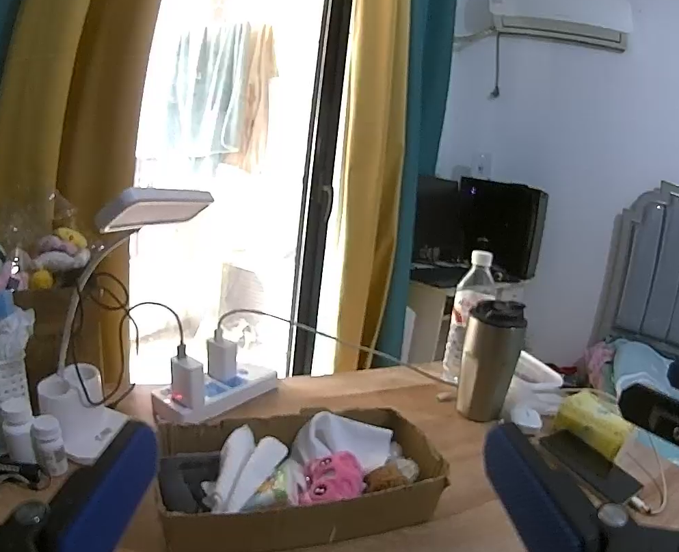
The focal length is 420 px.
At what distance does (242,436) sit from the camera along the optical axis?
0.370 meters

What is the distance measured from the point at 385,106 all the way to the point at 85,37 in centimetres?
80.9

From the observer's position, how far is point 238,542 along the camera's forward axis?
0.281m

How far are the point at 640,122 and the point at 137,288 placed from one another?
273.1 cm

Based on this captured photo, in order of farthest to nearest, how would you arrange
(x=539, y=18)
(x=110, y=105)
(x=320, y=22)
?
(x=539, y=18) > (x=320, y=22) > (x=110, y=105)

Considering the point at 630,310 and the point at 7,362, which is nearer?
the point at 7,362

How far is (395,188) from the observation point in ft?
4.071

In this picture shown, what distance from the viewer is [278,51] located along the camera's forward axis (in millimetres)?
1691

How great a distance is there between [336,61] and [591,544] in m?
1.458

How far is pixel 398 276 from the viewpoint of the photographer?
1.328 meters

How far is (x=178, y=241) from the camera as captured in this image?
1842mm

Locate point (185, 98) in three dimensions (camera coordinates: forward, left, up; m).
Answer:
(1.643, 0.660, 0.795)

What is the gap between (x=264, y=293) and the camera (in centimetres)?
193.3

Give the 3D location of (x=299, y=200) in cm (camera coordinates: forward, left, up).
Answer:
(143.8, 13.8, 26.4)

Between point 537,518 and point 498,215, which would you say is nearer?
point 537,518

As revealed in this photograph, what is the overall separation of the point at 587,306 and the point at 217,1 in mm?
2377

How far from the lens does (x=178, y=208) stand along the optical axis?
356mm

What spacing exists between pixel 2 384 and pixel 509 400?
655 mm

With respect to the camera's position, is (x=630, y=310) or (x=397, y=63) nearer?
(x=397, y=63)

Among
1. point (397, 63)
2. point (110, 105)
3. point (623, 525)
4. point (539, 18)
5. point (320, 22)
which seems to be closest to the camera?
point (623, 525)

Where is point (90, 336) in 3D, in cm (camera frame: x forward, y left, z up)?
(46.5, 31.8, -7.3)

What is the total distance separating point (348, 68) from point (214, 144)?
2.300 ft

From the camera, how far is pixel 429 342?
4.864 feet
